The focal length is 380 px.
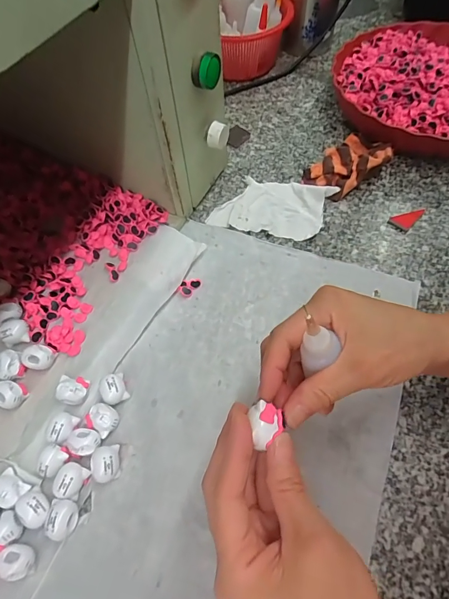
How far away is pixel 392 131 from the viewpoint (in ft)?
1.415

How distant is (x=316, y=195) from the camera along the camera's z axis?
17.03 inches

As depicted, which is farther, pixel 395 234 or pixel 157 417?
pixel 395 234

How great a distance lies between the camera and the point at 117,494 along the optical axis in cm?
29.5

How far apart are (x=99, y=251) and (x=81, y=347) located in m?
0.106

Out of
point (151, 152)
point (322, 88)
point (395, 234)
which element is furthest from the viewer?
point (322, 88)

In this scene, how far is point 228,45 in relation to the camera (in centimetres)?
50.2

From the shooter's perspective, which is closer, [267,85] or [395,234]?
[395,234]

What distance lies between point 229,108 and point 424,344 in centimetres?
44.6

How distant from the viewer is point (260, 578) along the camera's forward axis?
17.3 centimetres

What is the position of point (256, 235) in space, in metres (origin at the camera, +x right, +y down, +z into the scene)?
(0.035, -0.071, 0.417)

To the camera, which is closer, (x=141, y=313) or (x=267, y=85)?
(x=141, y=313)

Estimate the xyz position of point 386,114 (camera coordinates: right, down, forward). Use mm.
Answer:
(199, -227, 462)

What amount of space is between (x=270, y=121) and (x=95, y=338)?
0.372 m

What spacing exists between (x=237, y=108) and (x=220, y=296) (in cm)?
31.1

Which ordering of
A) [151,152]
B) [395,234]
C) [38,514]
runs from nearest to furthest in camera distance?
[38,514] < [151,152] < [395,234]

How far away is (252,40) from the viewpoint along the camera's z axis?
1.633 ft

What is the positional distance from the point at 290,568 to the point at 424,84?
51.6 centimetres

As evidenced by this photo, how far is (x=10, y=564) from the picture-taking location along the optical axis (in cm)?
25.9

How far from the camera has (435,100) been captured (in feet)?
1.459

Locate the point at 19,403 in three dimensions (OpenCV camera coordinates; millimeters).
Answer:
(-168, 85, 308)

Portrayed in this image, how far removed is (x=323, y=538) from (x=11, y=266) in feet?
1.146

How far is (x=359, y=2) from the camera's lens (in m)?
0.651
